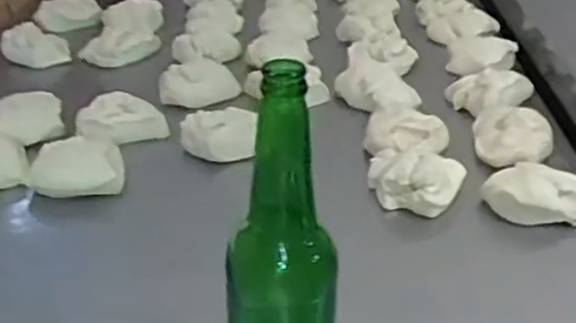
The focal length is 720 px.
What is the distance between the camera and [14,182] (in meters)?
0.773

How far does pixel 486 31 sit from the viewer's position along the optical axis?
1.114 meters

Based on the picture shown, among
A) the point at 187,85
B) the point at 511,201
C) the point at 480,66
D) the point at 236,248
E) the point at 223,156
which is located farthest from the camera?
the point at 480,66

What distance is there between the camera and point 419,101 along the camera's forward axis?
3.101 feet

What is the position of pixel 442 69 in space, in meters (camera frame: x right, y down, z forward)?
(0.227, -0.134, 1.059)

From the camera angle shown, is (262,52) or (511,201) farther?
(262,52)

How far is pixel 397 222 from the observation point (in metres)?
0.771

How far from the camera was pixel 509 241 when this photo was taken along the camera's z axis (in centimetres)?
75.6

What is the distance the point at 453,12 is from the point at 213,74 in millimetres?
435

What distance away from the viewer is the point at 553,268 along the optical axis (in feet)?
2.411

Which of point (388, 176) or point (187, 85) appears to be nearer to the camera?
point (388, 176)

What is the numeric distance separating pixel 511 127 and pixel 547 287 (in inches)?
7.98

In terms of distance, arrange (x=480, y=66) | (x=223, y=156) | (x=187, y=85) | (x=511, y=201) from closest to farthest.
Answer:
1. (x=511, y=201)
2. (x=223, y=156)
3. (x=187, y=85)
4. (x=480, y=66)

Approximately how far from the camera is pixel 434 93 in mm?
999

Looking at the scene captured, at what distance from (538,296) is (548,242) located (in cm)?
5.8

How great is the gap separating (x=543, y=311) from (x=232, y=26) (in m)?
0.640

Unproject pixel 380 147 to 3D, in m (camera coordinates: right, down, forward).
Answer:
(0.106, -0.016, 0.832)

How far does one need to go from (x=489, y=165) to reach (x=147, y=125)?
405 millimetres

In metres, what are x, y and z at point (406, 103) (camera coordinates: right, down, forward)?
(0.150, -0.073, 0.919)

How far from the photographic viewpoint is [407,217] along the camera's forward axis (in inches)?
30.34

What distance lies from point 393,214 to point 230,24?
49.3 centimetres

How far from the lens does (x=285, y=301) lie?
48.2cm

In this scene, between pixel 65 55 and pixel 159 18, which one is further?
pixel 159 18
